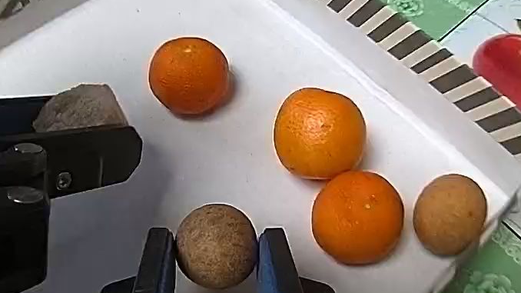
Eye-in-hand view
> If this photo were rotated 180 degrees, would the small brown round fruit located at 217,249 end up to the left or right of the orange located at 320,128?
right
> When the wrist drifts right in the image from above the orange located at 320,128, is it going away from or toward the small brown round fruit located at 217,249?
away from
